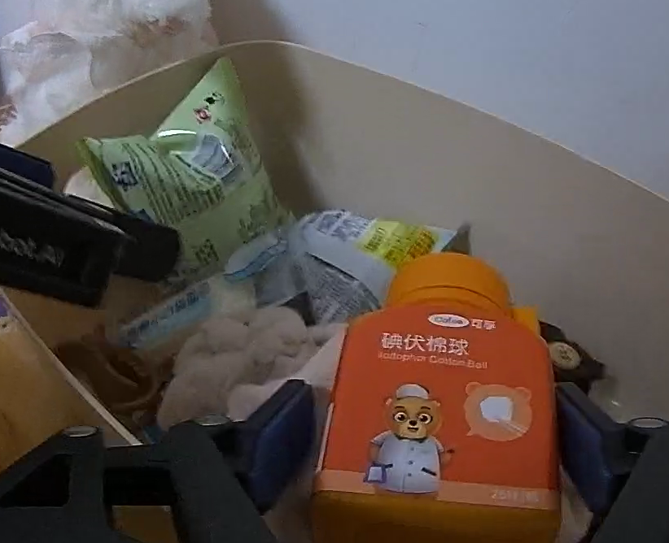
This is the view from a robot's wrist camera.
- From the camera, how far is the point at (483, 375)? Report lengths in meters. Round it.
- About 0.11 m from the camera.
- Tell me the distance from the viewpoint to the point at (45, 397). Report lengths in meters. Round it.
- I'd estimate 0.29 m.
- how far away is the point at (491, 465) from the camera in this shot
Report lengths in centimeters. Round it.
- Close to 10 cm.
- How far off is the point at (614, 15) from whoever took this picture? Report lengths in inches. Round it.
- Roughly 9 in.
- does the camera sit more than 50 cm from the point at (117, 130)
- no
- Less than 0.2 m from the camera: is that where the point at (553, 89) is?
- no
